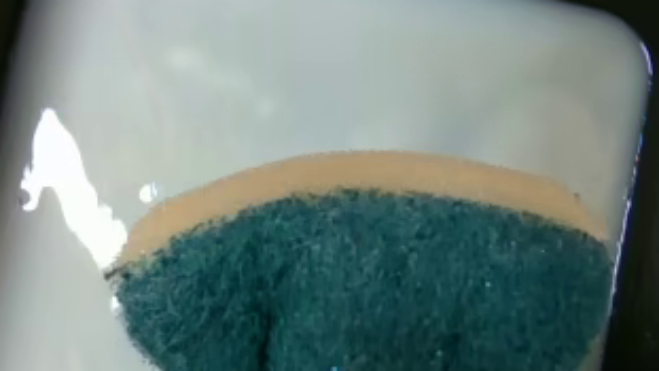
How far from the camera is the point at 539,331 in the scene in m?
0.078

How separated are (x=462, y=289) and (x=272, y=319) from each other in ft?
0.072

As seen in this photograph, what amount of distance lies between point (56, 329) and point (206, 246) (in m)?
0.127

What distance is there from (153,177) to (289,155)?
3.7cm

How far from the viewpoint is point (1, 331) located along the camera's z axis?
18.5 centimetres

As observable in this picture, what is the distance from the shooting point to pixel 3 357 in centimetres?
18.4

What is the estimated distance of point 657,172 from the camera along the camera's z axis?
174 mm

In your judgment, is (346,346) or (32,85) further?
(32,85)

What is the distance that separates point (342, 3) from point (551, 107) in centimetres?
6.5

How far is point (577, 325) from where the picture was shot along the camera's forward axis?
0.080 meters

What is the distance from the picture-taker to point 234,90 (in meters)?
0.193

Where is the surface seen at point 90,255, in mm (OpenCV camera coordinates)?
(-63, 19, 187)

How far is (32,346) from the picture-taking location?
18.4cm

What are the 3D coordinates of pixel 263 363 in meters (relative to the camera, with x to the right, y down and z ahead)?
(-0.008, 0.021, 0.079)

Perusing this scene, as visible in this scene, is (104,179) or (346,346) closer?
(346,346)

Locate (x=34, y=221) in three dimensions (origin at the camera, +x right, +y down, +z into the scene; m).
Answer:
(-0.078, 0.010, 0.189)

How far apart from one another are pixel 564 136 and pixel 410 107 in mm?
44

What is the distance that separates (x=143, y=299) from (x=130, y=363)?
11.6cm

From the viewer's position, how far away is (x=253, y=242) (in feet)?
0.254

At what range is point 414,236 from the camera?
7.6cm
